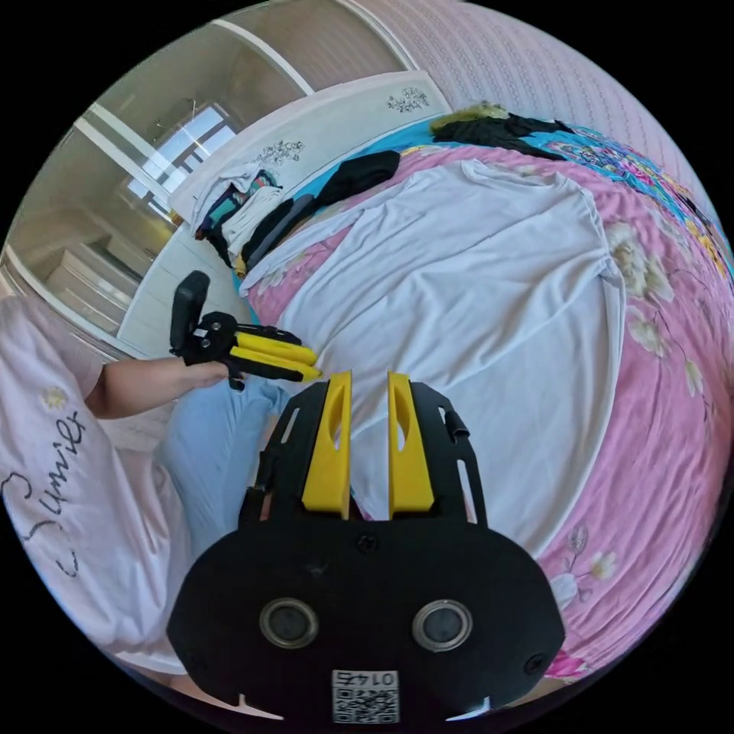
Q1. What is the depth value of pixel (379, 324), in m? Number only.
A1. 0.274

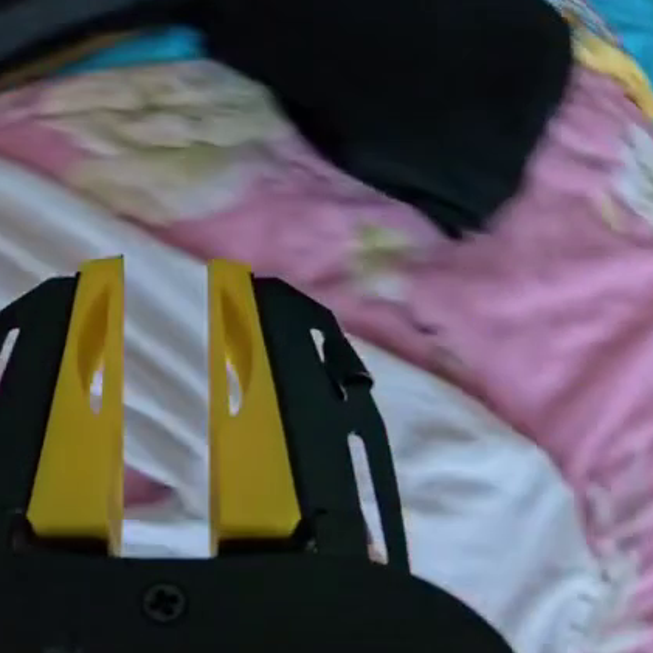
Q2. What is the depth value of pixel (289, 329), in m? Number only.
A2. 0.096

